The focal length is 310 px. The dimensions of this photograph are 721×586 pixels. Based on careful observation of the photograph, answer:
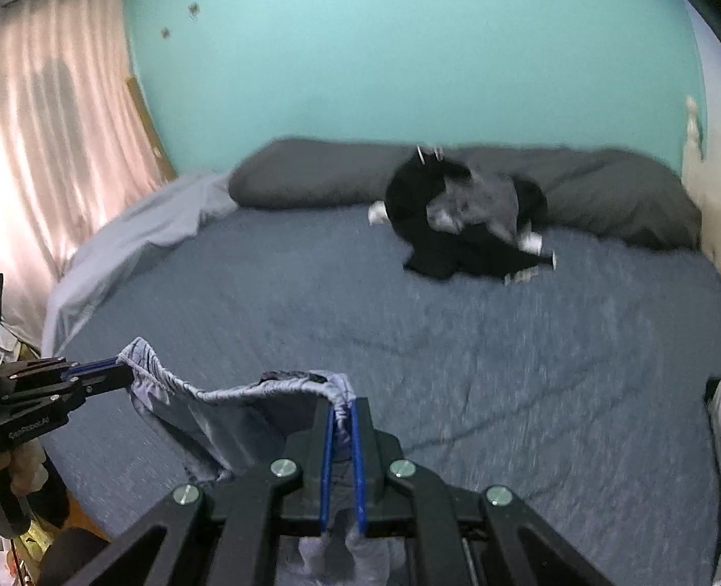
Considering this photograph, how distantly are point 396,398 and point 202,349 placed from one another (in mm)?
426

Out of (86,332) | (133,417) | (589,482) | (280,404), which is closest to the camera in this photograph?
(280,404)

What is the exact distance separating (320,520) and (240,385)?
524mm

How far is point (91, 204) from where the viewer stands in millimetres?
1295

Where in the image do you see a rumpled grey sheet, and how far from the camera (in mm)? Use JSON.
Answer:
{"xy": [139, 237], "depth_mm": 1006}

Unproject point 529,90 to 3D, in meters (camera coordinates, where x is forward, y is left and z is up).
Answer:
(0.840, -0.616, 0.751)

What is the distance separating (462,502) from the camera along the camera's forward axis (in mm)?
62

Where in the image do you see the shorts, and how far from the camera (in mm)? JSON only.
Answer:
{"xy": [220, 411], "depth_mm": 144}

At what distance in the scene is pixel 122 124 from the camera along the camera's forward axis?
53.09 inches

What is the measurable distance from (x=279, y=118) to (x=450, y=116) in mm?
776

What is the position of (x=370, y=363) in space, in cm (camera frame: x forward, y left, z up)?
(53.4, -1.8, -12.1)

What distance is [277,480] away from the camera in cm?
6.5

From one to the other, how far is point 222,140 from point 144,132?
0.664 meters

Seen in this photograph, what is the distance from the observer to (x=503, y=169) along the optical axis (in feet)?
2.855

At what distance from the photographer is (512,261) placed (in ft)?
2.253

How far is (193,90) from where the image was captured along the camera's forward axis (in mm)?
1311

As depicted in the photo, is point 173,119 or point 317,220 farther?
point 173,119

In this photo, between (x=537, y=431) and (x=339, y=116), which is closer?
(x=537, y=431)

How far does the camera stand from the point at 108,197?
4.577 ft
